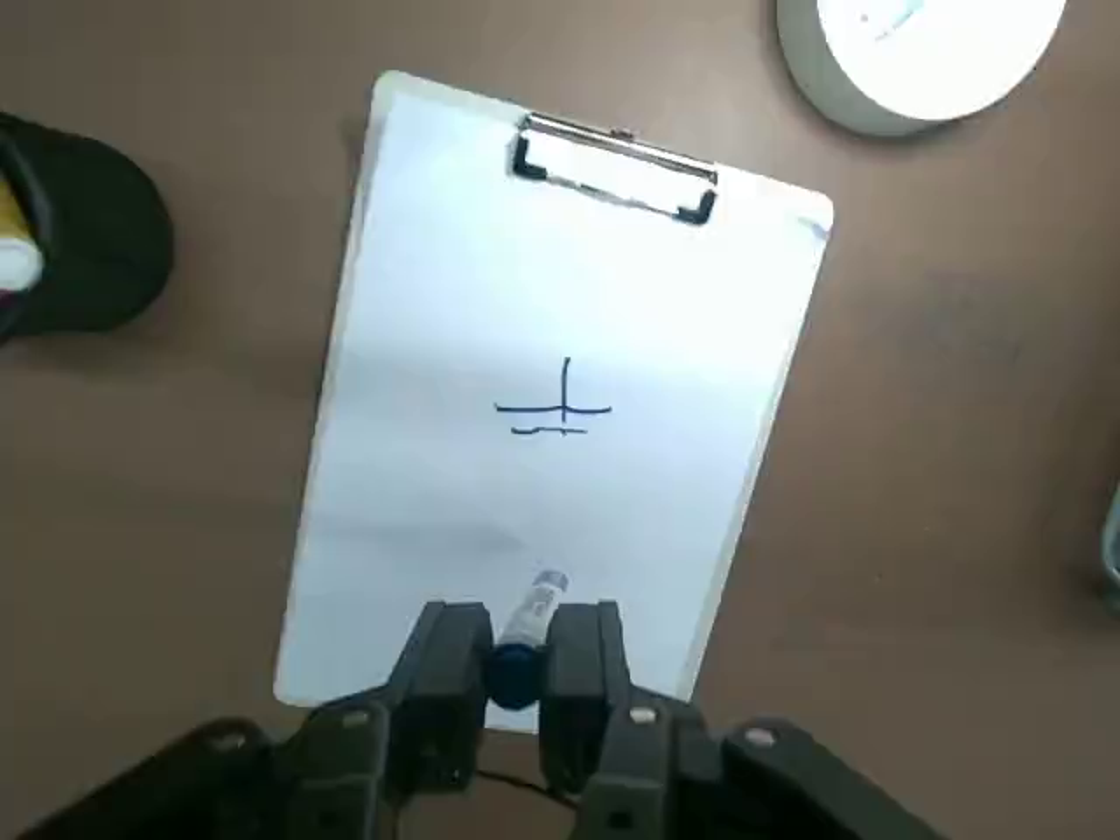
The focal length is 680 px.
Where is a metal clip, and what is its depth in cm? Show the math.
Position in the image: (615, 165)
Opposite edges: (513, 141), (714, 197)
Apparent span = √((714 - 513)² + (197 - 141)²) = 209 px
Physical span ≈ 9.5 cm
Depth = focal length × physical span / apparent span = 680 × 9.5 / 209 = 30.9 cm
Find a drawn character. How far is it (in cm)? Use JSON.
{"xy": [564, 406], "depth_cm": 33.2}
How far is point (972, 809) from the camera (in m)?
0.429
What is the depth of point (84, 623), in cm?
32.5
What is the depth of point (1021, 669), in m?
0.409
